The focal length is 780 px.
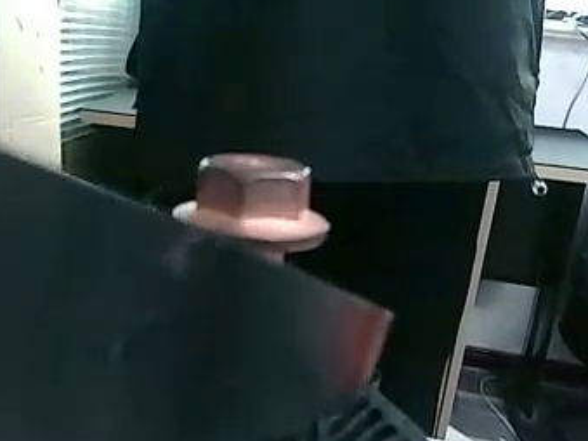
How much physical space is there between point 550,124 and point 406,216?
1.12m

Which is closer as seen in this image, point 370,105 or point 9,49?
point 370,105

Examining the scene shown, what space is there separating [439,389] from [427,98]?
342 mm

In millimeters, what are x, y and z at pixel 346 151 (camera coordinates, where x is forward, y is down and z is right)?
(769, -67, 51)

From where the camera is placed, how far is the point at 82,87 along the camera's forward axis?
157.4 cm

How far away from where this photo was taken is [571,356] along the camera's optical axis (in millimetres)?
1873

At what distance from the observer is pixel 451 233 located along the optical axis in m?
0.85

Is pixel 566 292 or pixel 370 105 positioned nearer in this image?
pixel 370 105

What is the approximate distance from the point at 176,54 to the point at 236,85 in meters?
0.08

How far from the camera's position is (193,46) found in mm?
790

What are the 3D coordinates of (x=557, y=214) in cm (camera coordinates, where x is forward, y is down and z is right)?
(176.7, -1.2, 58.4)

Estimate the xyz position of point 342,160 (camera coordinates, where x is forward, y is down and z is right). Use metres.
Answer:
(0.770, -0.059, 0.047)

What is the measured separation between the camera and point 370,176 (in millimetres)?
772

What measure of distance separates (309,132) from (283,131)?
2.5 centimetres

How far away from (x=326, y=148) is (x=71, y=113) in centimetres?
90.8

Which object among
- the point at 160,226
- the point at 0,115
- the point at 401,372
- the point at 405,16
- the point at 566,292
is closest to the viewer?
the point at 160,226

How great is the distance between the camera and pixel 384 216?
2.758 ft

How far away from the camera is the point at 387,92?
2.477 ft

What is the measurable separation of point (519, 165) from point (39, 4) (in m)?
0.91

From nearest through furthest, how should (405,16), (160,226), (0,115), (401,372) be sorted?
1. (160,226)
2. (405,16)
3. (401,372)
4. (0,115)

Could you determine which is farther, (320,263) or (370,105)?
(320,263)

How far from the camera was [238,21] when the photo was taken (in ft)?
2.50

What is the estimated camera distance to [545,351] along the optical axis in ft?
5.81
